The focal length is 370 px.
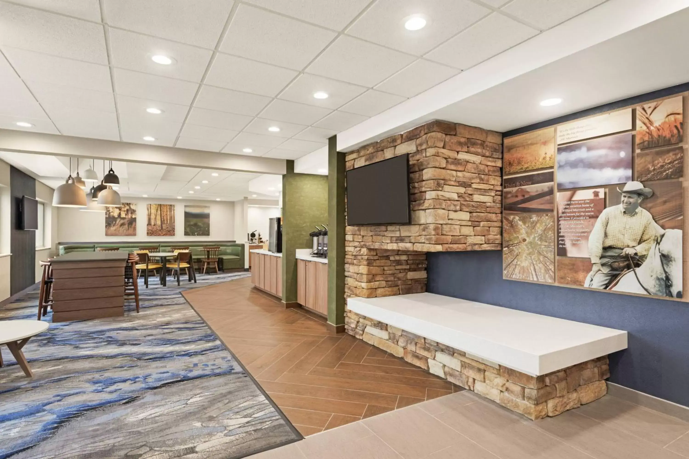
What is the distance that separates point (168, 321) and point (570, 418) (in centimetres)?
485

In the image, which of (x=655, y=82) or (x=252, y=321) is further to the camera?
(x=252, y=321)

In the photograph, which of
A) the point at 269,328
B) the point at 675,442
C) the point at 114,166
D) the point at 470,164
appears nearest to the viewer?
the point at 675,442

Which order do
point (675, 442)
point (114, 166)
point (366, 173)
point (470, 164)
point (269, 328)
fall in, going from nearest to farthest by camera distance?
point (675, 442), point (470, 164), point (366, 173), point (269, 328), point (114, 166)

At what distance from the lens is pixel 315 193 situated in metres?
6.26

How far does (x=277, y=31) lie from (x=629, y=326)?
312cm

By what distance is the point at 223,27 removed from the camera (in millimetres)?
2170

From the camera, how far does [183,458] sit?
2.04 m

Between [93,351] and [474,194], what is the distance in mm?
4167

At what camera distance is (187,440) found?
7.30 ft

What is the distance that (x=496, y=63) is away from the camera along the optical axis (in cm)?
252

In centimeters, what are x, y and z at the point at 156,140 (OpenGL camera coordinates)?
(-243, 115, -481)

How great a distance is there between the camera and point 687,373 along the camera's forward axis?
2.44 meters

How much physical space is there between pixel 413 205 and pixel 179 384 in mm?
2521

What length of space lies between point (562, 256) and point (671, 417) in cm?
124

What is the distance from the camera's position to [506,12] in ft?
6.62

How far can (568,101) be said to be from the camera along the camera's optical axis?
110 inches

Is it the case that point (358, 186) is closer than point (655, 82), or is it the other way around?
point (655, 82)

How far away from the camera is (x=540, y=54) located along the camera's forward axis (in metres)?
2.25

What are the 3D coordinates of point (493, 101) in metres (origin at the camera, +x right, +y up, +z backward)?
(1.12, 0.97, -2.81)

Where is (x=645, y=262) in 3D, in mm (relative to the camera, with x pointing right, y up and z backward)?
(2097, -228, -2600)

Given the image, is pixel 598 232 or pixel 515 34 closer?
pixel 515 34

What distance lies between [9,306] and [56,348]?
357 centimetres
